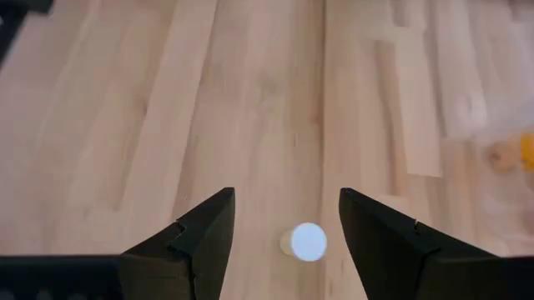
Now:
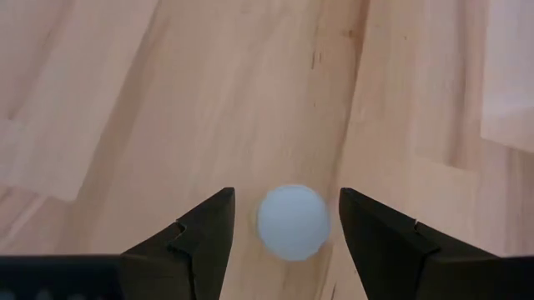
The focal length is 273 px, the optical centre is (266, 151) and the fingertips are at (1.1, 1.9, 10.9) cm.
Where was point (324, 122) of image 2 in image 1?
[307, 179]
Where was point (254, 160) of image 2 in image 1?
[267, 211]
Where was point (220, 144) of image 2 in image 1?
[245, 203]
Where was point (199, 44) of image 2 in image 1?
[222, 139]
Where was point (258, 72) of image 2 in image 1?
[260, 153]
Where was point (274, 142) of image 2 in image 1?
[278, 197]
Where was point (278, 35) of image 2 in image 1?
[269, 127]
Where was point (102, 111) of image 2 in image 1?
[169, 195]
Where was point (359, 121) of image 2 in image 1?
[329, 175]
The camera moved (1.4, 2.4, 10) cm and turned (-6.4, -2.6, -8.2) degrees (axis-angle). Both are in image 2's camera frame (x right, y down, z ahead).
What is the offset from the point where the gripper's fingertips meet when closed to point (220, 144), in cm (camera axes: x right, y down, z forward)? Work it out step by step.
In image 1: (245, 203)
Lens distortion: small
Corrected for the turn = (245, 203) rotated by (6.4, 2.6, 8.2) degrees = (253, 169)
Shift in x = 253 - 220 = 33 px
Pixels from centre = 253 - 266 = -13 px
Depth = (focal length * move right - pixels from centre * move ahead) / shift = (273 * 1.4 - (-13) * 10) / 33 = (382.2 - (-130)) / 33 = 512.2 / 33 = 15.5 cm
Right of the camera = (x - centre x) * depth / focal length = (220 - 266) * 15.5 / 273 = -2.6 cm
Down from the camera = (y - centre y) * depth / focal length = (144 - 151) * 15.5 / 273 = -0.4 cm
Offset = (right, down, depth) - fingertips = (-2.6, -0.4, 15.5) - (1.1, 1.9, 10.9) = (-3.7, -2.3, 4.6) cm
Is that point where the fingertips would close? no
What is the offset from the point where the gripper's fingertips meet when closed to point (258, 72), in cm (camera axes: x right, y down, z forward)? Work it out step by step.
In image 1: (260, 153)
Lens distortion: small
Corrected for the turn = (260, 153) rotated by (6.4, 2.6, 8.2) degrees = (274, 123)
Shift in y = 123 - 72 = 51 px
Pixels from centre = 123 - 151 = -28 px
Depth = (focal length * move down - pixels from centre * move ahead) / shift = (273 * 2.4 - (-28) * 10) / 51 = (655.2 - (-280)) / 51 = 935.2 / 51 = 18.3 cm
Right of the camera = (x - centre x) * depth / focal length = (258 - 266) * 18.3 / 273 = -0.5 cm
Down from the camera = (y - centre y) * depth / focal length = (72 - 151) * 18.3 / 273 = -5.3 cm
Offset = (right, down, depth) - fingertips = (-0.5, -5.3, 18.3) - (1.1, 1.9, 10.9) = (-1.6, -7.2, 7.4) cm
Is that point where the fingertips would close? no
